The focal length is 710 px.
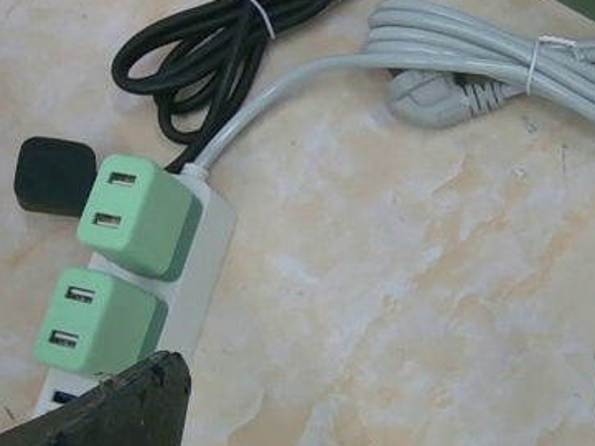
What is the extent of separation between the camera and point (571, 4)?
13.78 inches

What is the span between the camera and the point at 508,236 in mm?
321

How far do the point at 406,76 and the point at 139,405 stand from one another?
246mm

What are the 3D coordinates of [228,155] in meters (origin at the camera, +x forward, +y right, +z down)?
(0.381, -0.034, -0.034)

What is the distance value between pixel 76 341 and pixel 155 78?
0.511ft

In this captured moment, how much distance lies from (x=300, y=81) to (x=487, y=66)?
0.320ft

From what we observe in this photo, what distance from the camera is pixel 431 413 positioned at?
30.2cm

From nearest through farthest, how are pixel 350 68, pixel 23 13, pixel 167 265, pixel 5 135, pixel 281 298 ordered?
pixel 167 265 < pixel 281 298 < pixel 350 68 < pixel 5 135 < pixel 23 13

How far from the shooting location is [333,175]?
1.177 ft

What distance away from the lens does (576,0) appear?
0.345 metres

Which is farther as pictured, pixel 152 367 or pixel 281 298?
pixel 281 298

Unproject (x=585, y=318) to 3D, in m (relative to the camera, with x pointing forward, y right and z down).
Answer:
(0.297, 0.127, 0.042)

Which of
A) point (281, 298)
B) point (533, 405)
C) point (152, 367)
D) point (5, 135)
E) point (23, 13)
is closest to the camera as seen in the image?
point (152, 367)

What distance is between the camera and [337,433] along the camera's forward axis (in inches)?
12.27

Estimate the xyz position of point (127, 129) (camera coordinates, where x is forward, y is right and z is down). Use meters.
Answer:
(0.406, -0.090, -0.050)

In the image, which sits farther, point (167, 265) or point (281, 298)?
point (281, 298)

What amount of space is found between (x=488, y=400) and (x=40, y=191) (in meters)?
0.232

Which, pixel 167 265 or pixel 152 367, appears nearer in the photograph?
pixel 152 367

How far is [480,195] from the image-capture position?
33.3 centimetres

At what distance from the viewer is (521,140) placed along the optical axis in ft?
1.103

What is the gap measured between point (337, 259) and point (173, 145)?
0.113m

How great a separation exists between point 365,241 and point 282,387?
0.259 feet

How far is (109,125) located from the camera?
41.0 cm
